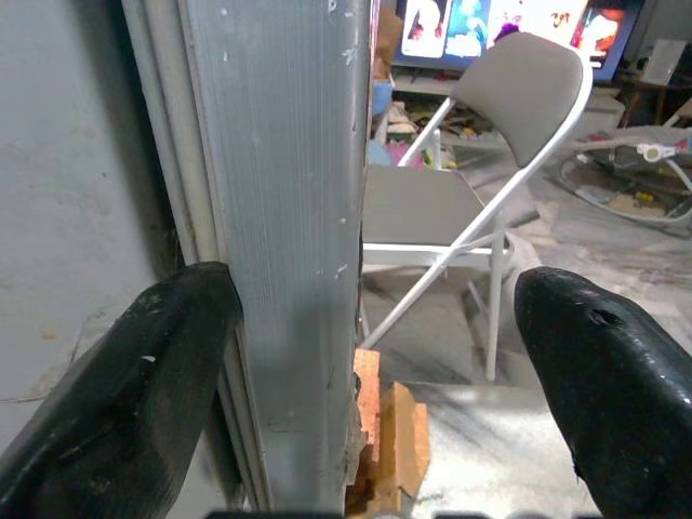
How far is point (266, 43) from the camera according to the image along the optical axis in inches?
3.14

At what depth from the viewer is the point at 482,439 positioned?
2.984ft

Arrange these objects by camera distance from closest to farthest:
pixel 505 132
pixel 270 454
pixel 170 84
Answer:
pixel 170 84 → pixel 270 454 → pixel 505 132

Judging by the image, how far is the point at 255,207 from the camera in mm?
94

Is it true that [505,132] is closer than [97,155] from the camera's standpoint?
No

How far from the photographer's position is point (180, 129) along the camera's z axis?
8.3 cm

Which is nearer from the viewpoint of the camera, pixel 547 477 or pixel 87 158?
pixel 87 158

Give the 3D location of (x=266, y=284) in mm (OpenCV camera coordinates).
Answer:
(-19, 6, 103)

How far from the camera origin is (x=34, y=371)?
9.9 cm

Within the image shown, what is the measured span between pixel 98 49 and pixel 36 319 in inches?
2.33

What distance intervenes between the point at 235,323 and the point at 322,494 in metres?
0.118

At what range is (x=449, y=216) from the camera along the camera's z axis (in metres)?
0.890

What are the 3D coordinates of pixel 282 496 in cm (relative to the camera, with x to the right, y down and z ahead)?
(-2.7, 9.6, 17.6)

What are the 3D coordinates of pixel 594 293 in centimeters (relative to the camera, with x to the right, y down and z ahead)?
(4.6, 0.7, 8.2)

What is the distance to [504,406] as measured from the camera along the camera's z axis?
961 mm

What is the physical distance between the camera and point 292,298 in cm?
10.7

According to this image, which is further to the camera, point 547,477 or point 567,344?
point 547,477

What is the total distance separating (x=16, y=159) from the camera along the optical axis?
7.9 centimetres

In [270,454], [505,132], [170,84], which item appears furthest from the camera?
[505,132]

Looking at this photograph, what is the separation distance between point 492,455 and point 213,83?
3.187 feet

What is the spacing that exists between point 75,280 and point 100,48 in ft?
0.157

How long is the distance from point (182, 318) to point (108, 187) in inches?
1.68

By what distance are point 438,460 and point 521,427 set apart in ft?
0.653
